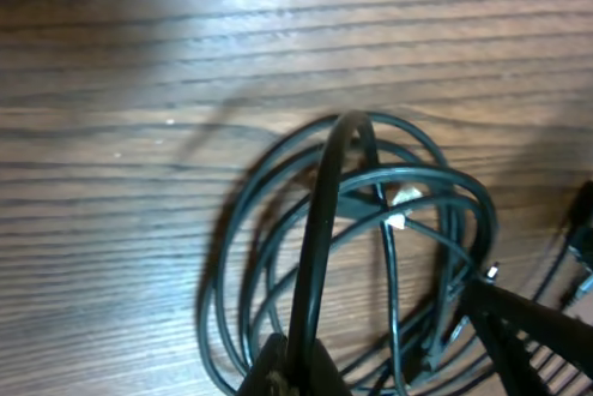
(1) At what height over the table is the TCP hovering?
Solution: The tool tip's height over the table is 6.7 cm.
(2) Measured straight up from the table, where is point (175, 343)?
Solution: Measured up from the table, point (175, 343) is at 0.0 cm.
